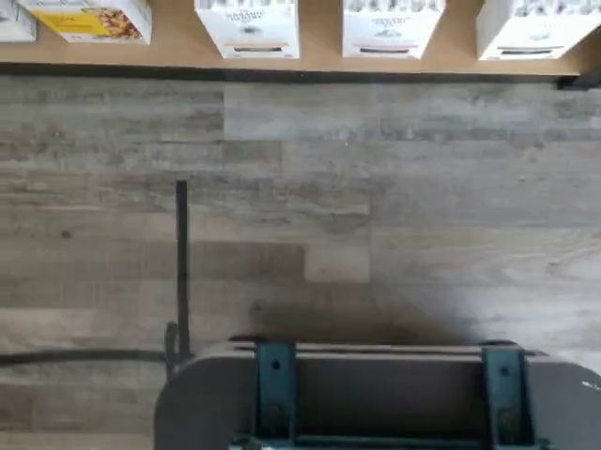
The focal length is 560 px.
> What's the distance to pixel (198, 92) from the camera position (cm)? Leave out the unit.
96.1
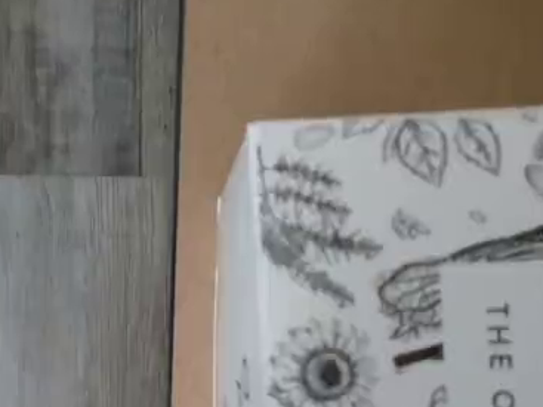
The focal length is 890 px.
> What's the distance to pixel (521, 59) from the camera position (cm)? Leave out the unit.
31.5
